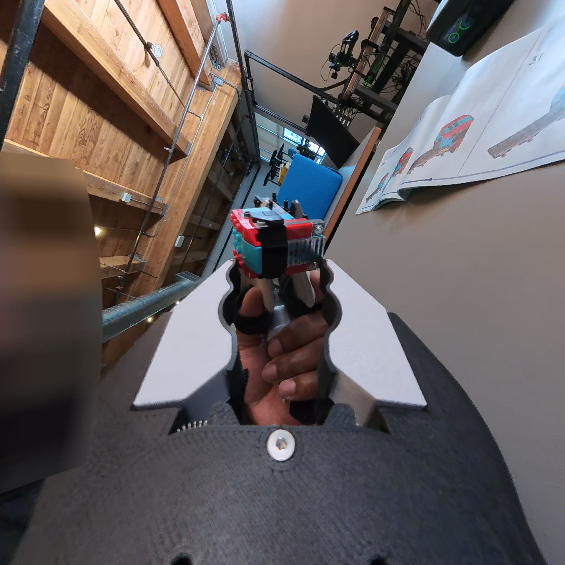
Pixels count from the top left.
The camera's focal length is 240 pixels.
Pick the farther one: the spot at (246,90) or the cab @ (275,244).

Farther: the spot at (246,90)

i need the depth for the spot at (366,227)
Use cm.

38.9 centimetres.

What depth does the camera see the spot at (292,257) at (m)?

It's about 0.135 metres away.

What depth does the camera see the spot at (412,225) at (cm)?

25.4 centimetres from the camera.

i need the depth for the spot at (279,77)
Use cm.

Depth: 392.5 centimetres.

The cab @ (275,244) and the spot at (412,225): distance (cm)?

About 19.7 centimetres.

